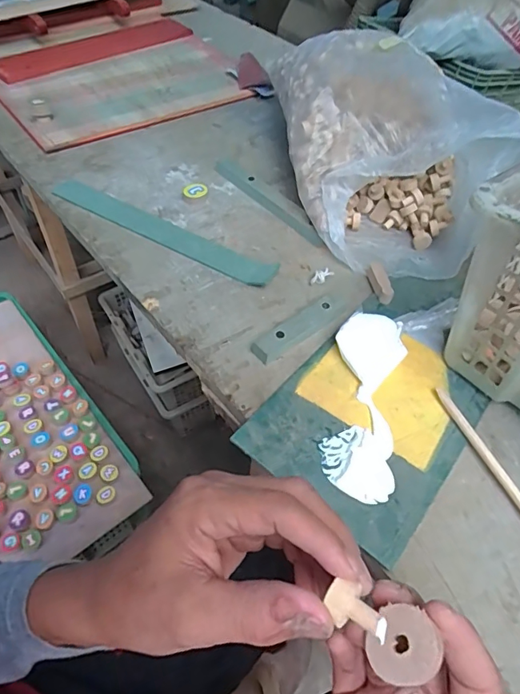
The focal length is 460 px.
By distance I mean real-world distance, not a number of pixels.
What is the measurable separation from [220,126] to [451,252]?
1.298 feet

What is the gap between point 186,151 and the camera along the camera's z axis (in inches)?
25.01

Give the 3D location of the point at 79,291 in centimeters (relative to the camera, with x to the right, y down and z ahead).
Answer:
(-43.8, -13.6, 109.4)

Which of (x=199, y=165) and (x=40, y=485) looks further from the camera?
(x=40, y=485)

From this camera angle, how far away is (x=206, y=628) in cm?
19.0

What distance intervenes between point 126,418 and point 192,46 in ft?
2.961

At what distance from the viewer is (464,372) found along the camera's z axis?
1.331 ft

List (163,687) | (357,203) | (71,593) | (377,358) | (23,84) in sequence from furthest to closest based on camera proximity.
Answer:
(23,84) > (357,203) > (163,687) > (377,358) > (71,593)

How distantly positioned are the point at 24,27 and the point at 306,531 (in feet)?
3.085

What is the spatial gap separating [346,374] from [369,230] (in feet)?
0.721

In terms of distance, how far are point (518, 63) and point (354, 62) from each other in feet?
2.577

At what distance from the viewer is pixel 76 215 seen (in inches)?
20.54

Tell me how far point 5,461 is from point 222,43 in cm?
96.5

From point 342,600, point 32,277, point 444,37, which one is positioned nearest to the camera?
point 342,600

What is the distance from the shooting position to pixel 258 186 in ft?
1.862

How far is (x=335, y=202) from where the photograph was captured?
0.508 metres

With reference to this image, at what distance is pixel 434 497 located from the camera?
13.66 inches

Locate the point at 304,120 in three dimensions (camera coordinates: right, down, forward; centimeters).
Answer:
(5.0, -25.6, 50.8)

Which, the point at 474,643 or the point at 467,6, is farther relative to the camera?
the point at 467,6

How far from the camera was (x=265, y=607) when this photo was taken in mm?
187

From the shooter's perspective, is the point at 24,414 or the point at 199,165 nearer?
the point at 199,165

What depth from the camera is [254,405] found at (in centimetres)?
38.8

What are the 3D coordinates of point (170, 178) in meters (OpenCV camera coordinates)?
(-0.115, -0.218, 0.580)
